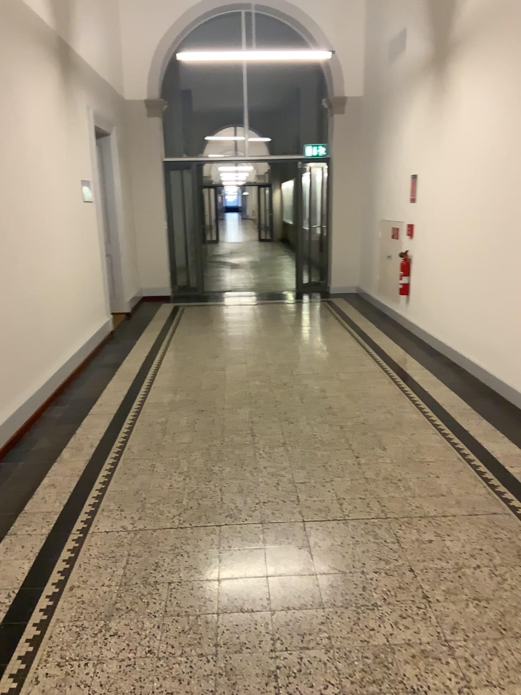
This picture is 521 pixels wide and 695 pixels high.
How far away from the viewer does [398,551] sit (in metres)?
2.52

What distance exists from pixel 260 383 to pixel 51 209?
2257 millimetres

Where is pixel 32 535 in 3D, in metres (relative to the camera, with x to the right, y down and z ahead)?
(-1.05, 0.91, 2.69)

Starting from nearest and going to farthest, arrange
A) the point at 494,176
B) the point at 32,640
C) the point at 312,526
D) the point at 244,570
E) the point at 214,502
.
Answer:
the point at 32,640, the point at 244,570, the point at 312,526, the point at 214,502, the point at 494,176

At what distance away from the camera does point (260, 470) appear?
3.32 meters

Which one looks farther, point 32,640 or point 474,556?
point 474,556

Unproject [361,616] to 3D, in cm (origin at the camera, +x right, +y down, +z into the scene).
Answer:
(37, 102, 213)

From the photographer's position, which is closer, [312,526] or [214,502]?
[312,526]

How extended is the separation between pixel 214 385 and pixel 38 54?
2.95 metres

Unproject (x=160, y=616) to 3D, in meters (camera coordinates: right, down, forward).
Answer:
(-0.37, 1.03, 2.15)

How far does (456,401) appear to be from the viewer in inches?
170

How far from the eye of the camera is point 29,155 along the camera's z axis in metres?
4.30

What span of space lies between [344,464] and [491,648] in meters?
1.47

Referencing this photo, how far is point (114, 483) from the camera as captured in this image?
3.19 m

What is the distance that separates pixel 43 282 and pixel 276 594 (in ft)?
10.6

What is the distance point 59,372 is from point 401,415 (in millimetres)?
2805

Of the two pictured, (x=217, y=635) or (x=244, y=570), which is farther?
(x=244, y=570)

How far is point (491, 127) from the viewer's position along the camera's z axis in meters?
4.45

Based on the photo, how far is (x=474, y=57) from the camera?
4.62 metres

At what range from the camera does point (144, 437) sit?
150 inches

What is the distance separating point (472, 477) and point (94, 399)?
2.81 m

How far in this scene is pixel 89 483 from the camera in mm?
3184

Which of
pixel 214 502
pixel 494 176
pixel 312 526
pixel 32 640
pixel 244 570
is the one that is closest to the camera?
pixel 32 640
